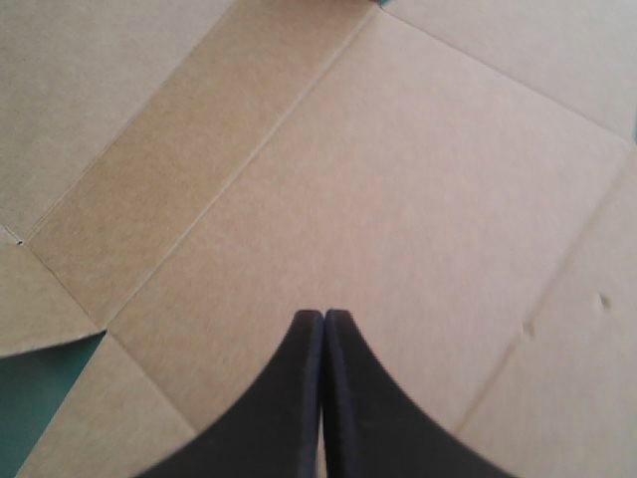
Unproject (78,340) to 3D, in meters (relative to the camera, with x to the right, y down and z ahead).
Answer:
(-0.127, 0.066, 0.264)

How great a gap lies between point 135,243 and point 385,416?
24.3 cm

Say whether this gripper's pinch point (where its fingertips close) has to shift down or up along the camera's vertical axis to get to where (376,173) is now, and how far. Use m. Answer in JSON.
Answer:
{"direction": "up", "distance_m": 0.057}

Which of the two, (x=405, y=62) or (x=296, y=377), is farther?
(x=405, y=62)

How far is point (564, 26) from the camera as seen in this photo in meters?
0.33

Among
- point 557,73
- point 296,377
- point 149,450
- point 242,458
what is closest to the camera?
point 242,458

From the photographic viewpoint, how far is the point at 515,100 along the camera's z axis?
12.10 inches

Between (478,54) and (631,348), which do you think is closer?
(631,348)

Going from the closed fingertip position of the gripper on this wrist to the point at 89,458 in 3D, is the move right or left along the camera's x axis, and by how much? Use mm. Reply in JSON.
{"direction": "left", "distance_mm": 110}

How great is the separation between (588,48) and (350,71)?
0.509 feet

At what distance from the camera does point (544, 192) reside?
27.8 cm

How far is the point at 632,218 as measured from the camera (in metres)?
0.27

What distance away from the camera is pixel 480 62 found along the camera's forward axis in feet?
1.06

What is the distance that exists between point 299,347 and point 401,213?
0.19 metres

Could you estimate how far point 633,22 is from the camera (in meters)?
0.33

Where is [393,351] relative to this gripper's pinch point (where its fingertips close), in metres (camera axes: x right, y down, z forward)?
(0.037, 0.035, 0.123)

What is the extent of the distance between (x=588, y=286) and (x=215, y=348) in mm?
194

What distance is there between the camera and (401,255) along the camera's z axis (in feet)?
0.88

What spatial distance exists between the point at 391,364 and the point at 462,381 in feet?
0.11

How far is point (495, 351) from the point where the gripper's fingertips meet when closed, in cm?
15.2

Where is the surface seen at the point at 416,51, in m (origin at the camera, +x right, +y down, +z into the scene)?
(0.066, -0.111, 0.332)

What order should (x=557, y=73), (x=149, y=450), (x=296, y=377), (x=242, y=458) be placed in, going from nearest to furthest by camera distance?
(x=242, y=458) < (x=296, y=377) < (x=149, y=450) < (x=557, y=73)

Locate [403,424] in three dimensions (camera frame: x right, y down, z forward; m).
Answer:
(0.013, 0.031, 0.073)

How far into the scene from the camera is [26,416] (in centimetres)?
24.9

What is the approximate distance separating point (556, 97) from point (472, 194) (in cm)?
9.0

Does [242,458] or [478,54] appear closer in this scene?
[242,458]

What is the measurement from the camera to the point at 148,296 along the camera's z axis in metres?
0.27
